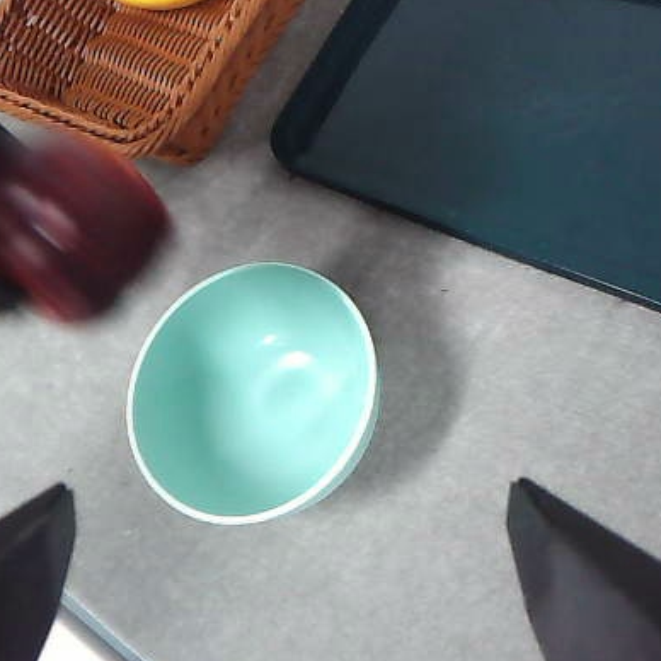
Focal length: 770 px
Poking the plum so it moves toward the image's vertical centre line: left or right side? left
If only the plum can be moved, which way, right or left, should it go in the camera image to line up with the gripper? right
